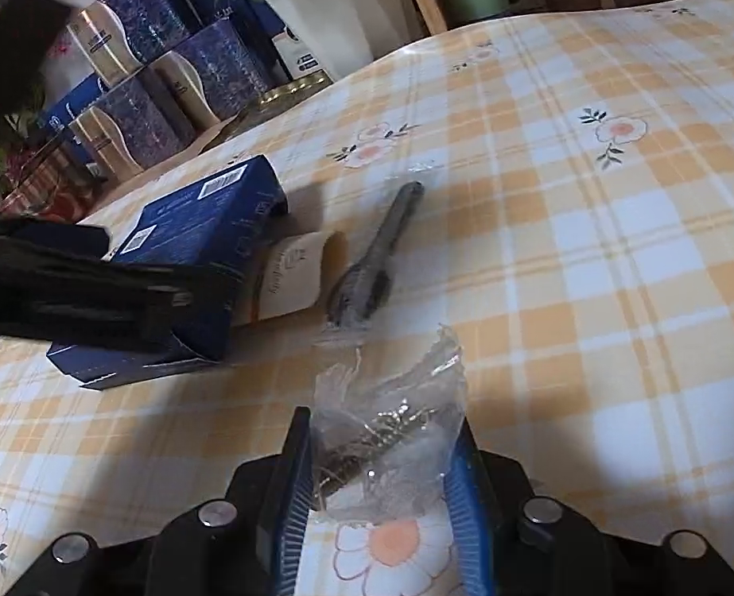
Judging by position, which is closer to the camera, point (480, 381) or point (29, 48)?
point (29, 48)

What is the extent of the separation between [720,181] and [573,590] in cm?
20.1

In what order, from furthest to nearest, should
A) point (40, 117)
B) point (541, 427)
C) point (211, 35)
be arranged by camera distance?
point (40, 117), point (211, 35), point (541, 427)

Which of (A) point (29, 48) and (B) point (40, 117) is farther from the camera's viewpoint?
(B) point (40, 117)

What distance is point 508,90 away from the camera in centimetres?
33.0

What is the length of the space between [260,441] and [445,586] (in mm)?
97

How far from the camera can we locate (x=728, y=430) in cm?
10.9

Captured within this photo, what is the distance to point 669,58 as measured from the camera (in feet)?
0.909

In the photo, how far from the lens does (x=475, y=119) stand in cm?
31.3

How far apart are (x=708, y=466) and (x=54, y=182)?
99.6 centimetres

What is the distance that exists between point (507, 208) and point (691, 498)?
0.522 ft

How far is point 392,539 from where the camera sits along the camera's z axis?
135 mm

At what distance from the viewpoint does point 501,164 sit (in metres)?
0.257

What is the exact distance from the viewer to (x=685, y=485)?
10.6 centimetres

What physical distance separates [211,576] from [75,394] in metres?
0.277

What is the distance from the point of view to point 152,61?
71.0cm

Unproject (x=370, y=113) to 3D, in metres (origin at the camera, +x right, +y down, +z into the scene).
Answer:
(0.003, -0.162, 0.409)

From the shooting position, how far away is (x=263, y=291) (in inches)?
9.49

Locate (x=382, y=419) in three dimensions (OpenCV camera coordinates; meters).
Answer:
(0.004, 0.029, 0.114)

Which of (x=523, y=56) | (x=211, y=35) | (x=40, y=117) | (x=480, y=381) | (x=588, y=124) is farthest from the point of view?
(x=40, y=117)

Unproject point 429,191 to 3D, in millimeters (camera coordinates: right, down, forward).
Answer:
(34, -59, 267)

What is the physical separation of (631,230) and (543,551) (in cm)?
15.4
